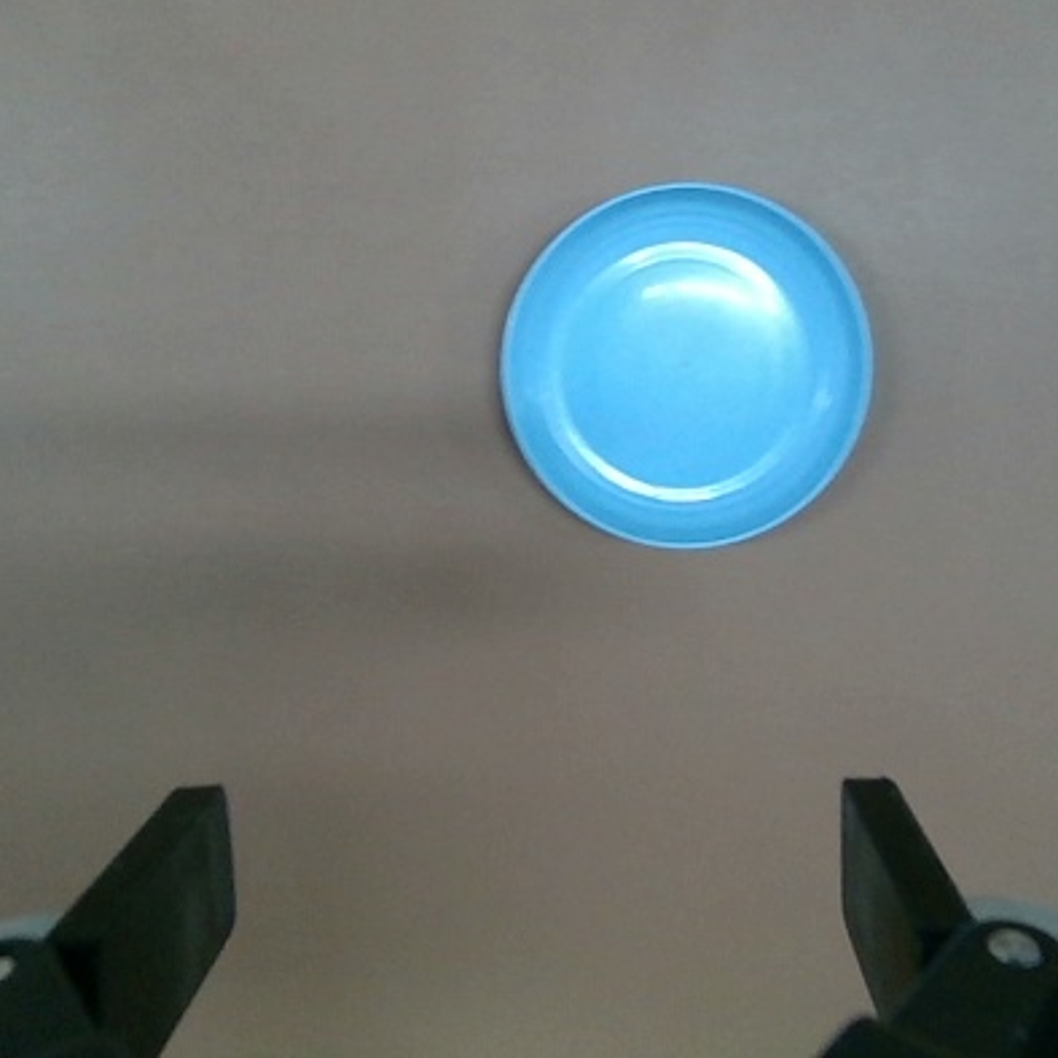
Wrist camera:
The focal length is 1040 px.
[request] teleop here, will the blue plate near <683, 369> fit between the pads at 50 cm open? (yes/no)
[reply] yes
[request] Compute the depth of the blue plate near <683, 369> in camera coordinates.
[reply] 57.5 cm
